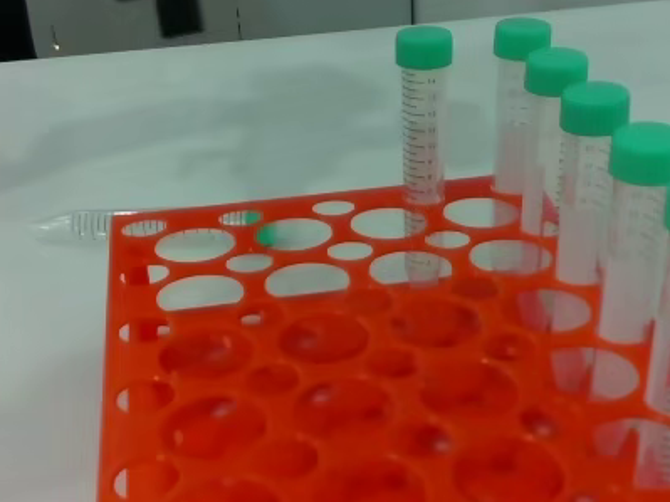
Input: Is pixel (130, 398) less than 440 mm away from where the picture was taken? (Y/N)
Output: Y.
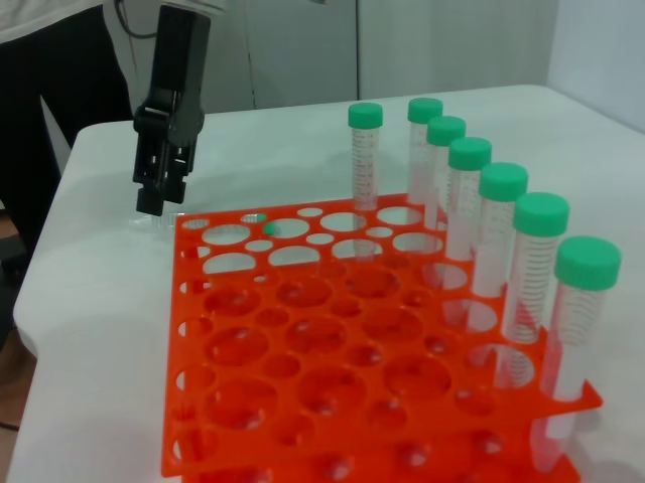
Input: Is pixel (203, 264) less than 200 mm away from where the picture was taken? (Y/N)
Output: N.
